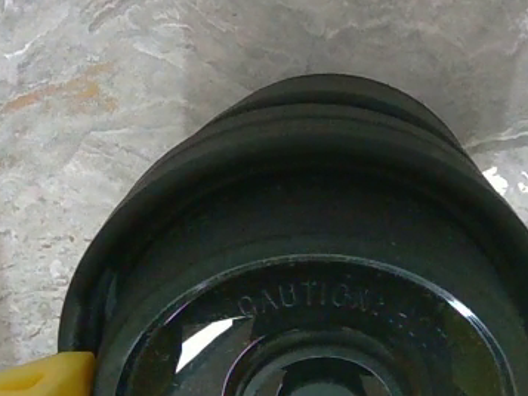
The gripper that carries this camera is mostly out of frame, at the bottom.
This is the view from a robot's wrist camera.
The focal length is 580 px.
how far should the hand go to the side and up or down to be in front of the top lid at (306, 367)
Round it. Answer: I'd say 0.00 m left and 0.01 m up.
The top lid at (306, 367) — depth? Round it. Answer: It's 0.08 m away.
